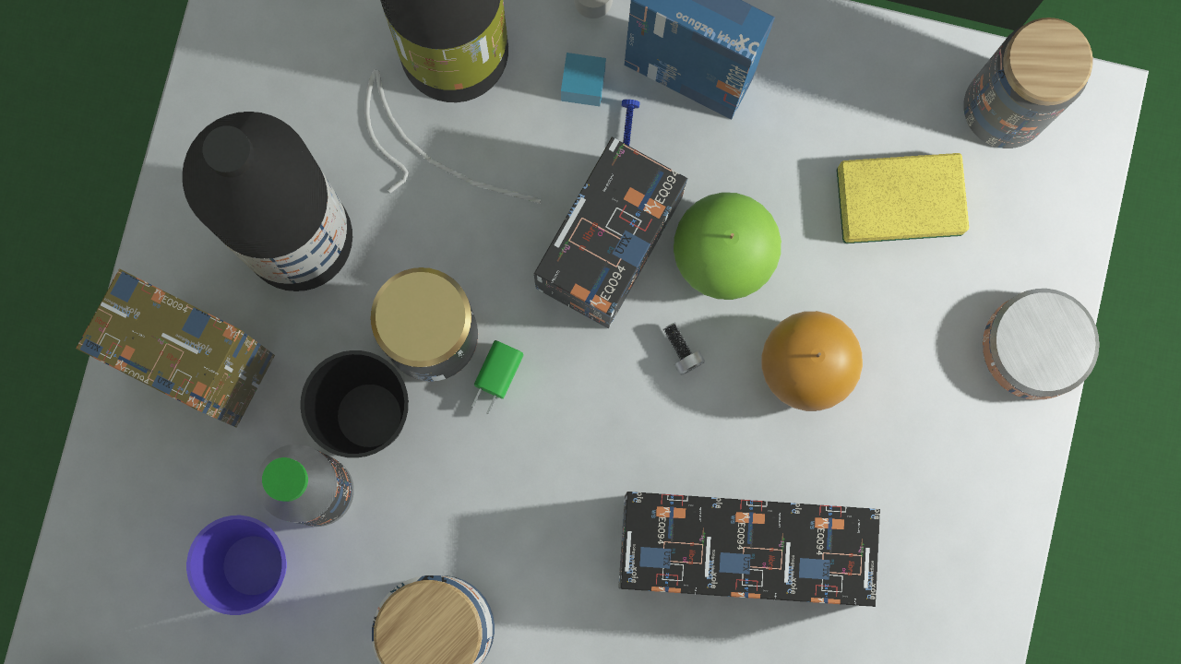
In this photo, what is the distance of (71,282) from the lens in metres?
2.221

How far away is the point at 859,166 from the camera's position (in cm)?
148.8

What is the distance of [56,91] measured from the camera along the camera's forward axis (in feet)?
7.383

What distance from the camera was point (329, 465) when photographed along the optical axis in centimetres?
135.4

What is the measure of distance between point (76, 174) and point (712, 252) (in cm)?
107.9

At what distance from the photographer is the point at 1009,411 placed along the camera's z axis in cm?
148.9

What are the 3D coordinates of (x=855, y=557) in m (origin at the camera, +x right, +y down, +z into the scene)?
(0.197, 0.167, 1.400)

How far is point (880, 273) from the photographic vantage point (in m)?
1.502

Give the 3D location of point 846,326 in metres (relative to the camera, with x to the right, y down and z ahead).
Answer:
(0.196, -0.005, 1.446)

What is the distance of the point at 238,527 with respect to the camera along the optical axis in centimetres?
142.5

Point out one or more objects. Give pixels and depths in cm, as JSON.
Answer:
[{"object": "charger", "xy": [497, 371], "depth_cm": 146.5}, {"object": "cup", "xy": [354, 404], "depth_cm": 148.1}]

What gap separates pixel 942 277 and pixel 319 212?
0.504 meters

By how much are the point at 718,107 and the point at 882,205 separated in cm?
15.1

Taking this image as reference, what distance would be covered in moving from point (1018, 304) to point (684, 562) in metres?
0.332

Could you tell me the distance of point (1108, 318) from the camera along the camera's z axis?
2227 mm

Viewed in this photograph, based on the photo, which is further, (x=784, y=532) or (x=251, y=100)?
(x=251, y=100)

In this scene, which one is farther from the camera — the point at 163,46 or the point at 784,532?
the point at 163,46

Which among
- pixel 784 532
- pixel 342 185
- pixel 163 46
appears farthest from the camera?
pixel 163 46
